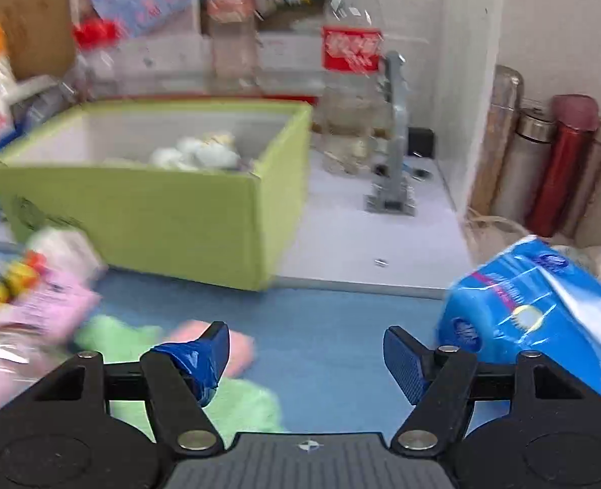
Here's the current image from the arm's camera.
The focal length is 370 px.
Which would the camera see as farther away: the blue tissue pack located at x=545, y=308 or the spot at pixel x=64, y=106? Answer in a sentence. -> The spot at pixel x=64, y=106, it's more distant.
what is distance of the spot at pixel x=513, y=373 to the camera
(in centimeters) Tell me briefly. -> Maybe 8 cm.
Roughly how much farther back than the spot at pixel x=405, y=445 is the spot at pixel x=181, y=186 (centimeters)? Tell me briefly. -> Around 16 cm, I think.
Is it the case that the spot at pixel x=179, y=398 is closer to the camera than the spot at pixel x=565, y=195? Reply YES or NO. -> YES
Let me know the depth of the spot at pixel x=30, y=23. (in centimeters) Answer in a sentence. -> I'd estimate 44 cm.
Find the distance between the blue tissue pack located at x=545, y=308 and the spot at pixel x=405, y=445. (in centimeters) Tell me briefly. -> Best guess: 18 cm.
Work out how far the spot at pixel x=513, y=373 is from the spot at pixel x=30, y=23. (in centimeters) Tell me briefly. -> Around 75 cm, point to point.
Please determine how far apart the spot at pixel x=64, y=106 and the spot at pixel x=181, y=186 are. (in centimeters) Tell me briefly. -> About 32 cm.
